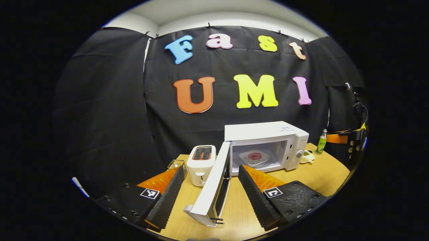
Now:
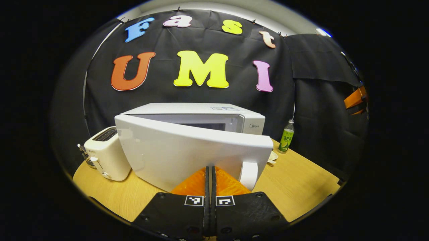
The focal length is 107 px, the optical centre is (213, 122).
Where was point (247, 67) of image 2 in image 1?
[289, 84]
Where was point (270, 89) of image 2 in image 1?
[309, 101]
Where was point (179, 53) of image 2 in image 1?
[235, 78]
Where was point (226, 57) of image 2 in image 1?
[272, 78]
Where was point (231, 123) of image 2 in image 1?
[290, 139]
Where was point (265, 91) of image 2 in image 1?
[306, 104]
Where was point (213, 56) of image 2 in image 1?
[262, 78]
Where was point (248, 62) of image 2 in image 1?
[289, 79]
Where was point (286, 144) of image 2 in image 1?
[321, 148]
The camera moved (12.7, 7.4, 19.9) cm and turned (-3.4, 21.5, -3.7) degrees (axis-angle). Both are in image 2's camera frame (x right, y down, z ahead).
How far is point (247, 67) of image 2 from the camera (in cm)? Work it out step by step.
Same point in image 1: (289, 84)
Lens distortion: too large to triangulate
Depth ~ 64.7 cm
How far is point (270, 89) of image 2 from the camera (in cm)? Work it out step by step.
Same point in image 1: (309, 101)
Lens distortion: too large to triangulate
Depth ~ 71.1 cm
